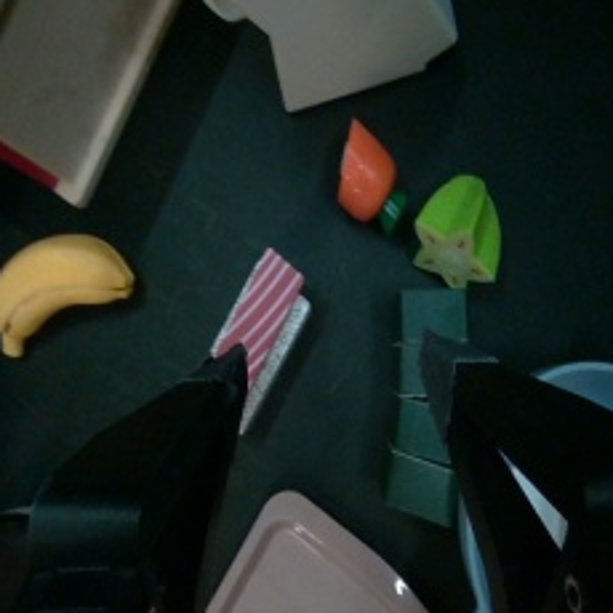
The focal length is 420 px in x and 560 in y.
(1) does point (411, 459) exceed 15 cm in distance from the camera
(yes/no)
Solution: yes
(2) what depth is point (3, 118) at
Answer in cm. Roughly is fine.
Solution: 23 cm or so.
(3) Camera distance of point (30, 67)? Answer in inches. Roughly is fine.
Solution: I'd say 9 in.
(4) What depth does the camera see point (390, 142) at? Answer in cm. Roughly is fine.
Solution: The depth is 27 cm.
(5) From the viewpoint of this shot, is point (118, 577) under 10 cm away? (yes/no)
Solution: yes
